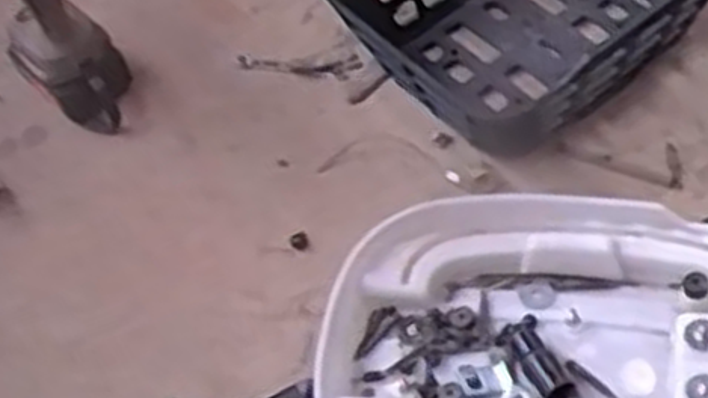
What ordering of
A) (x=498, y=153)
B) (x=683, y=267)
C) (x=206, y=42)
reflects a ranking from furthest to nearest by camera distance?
(x=206, y=42)
(x=498, y=153)
(x=683, y=267)

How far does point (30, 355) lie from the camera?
0.987 metres

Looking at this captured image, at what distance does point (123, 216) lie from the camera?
3.439ft

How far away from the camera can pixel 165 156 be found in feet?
3.564

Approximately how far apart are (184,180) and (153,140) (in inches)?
2.63

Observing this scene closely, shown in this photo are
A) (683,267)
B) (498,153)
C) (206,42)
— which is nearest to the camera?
(683,267)

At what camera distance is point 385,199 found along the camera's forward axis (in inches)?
40.49

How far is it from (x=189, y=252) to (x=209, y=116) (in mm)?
168

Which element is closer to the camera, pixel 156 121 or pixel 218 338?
pixel 218 338

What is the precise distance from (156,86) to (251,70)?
97 mm

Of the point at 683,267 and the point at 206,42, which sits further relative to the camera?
the point at 206,42

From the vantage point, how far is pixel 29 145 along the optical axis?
1119 mm

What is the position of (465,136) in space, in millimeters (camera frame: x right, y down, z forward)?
(103, -58, 1049)

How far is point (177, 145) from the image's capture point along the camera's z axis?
1.090m

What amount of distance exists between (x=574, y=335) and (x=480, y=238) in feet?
0.358

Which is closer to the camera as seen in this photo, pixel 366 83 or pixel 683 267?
pixel 683 267

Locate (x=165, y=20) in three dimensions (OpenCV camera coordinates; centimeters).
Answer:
(-19.6, -18.6, 119.0)

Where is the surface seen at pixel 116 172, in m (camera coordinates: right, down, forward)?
(-0.223, -0.025, 1.085)

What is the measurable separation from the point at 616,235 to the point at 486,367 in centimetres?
15.4

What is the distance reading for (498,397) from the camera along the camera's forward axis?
2.877 ft

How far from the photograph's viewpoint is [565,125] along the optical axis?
103.0cm

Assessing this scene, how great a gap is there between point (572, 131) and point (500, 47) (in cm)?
12.6

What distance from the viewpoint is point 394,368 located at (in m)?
0.908
